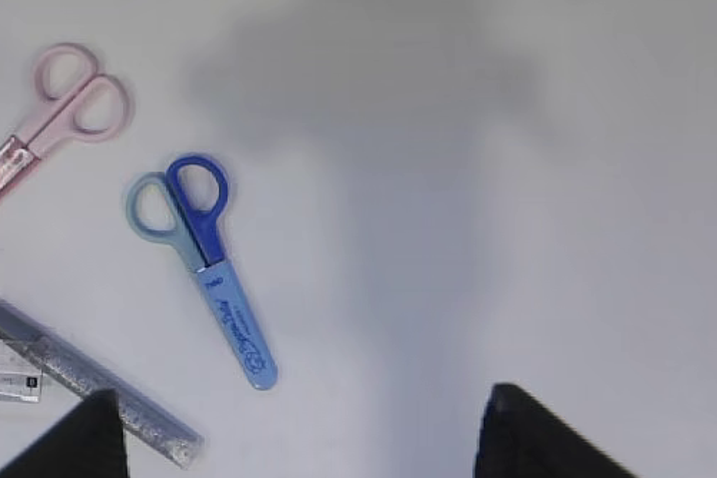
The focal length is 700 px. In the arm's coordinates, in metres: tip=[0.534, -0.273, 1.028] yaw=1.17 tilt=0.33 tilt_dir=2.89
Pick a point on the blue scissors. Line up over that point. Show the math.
Blue scissors: at (209, 265)
Where the gripper would land: (313, 264)
Gap right in the image ≈ -0.052 m
Gap up in the image ≈ 0.001 m
Image right, in the arm's axes = (cos(yaw), sin(yaw)) = (cos(1.17), sin(1.17)) = (0.390, 0.921)
Image up, in the arm's axes = (-sin(yaw), cos(yaw)) = (-0.921, 0.390)
Move = gap right * image right + gap up * image up = -0.052 * (0.390, 0.921) + 0.001 * (-0.921, 0.390) = (-0.021, -0.048) m
New position = tip + move = (0.534, -0.273) + (-0.021, -0.048) = (0.513, -0.321) m
Distance to move = sqrt((-0.021)^2 + (-0.048)^2) = 0.052 m
Lined up before the move (within 0.02 m)? 0.052 >= 0.02, so no
